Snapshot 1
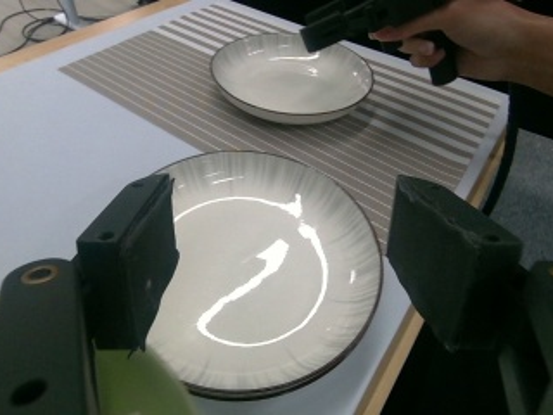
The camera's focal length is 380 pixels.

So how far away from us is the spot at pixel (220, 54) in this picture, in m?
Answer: 0.428 m.
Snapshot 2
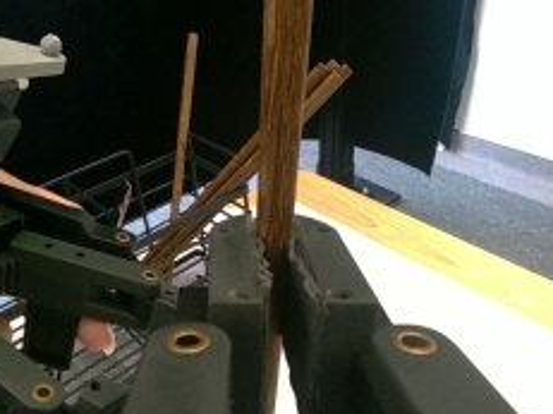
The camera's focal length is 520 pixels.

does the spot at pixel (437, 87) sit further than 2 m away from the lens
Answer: No.
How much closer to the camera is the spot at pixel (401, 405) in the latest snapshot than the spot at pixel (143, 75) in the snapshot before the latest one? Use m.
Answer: 0.380 m.
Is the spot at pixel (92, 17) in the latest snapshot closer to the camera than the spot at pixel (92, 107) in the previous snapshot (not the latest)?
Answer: No.
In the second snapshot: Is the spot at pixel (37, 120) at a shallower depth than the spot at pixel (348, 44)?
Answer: Yes.
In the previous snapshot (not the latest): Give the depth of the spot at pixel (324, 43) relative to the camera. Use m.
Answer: 0.341 m.
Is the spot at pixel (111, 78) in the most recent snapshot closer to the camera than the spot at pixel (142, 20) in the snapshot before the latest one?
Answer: No.
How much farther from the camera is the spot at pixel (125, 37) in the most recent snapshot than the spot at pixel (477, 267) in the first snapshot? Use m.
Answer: 1.071 m.
